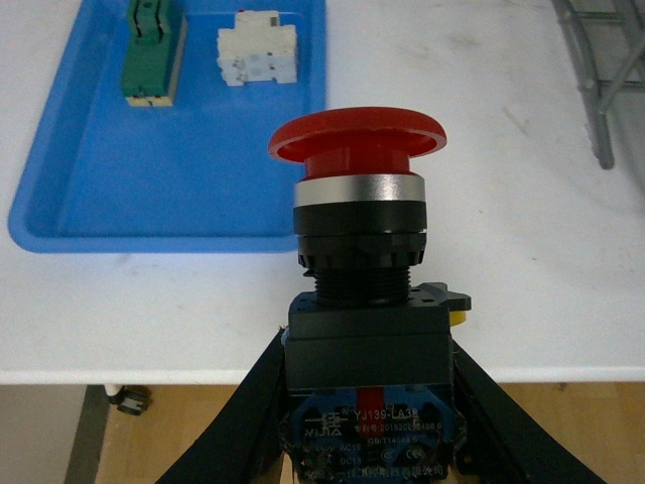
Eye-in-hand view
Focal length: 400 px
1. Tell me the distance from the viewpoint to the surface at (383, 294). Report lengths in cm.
Estimated at 7.9 centimetres.
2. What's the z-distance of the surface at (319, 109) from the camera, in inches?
About 14.7 inches.
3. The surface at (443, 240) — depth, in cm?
Depth: 35.4 centimetres.
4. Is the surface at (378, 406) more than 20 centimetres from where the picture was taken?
no
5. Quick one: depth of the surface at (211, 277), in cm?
Its depth is about 34.1 centimetres.
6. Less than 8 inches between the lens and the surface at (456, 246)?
no
